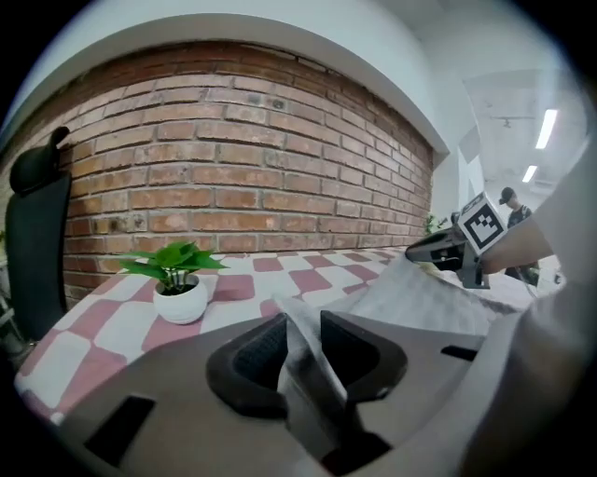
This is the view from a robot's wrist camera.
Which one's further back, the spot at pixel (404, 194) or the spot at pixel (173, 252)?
The spot at pixel (404, 194)
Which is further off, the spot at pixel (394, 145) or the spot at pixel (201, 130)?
The spot at pixel (394, 145)
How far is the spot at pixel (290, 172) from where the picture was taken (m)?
0.378 meters
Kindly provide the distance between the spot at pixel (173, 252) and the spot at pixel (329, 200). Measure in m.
0.426 meters
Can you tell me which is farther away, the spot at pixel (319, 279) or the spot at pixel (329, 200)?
The spot at pixel (329, 200)
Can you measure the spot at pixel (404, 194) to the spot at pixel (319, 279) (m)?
0.675 meters
